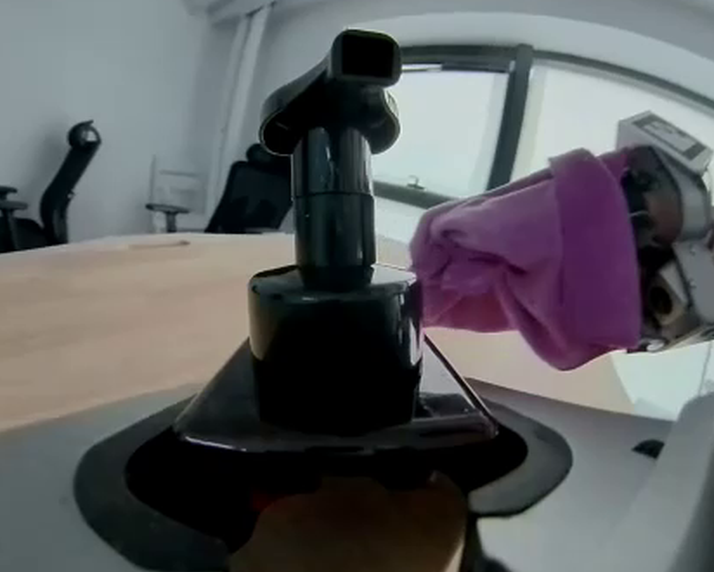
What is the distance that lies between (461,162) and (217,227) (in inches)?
53.59

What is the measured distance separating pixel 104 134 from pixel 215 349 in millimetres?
1921

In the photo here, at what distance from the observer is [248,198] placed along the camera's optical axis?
1.311 m

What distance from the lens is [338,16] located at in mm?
1031

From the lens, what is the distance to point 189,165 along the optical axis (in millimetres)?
1593

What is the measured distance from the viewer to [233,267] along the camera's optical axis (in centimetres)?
35.4

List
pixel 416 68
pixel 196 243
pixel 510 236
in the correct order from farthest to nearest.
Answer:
pixel 416 68, pixel 196 243, pixel 510 236

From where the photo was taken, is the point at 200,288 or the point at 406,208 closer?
the point at 200,288

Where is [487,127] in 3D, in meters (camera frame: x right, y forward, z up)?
(0.684, 1.128, 0.777)

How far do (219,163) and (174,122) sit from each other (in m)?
0.494

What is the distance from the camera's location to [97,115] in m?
0.931

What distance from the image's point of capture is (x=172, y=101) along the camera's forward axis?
4.179 feet

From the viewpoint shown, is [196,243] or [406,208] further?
[406,208]

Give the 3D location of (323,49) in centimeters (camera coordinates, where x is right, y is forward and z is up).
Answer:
(-16.0, 113.9, 135.0)

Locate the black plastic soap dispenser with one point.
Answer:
(335, 330)

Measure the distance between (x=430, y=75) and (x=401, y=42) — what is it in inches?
10.57

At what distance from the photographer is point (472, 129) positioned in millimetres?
1173

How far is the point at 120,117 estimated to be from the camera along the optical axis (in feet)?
3.447
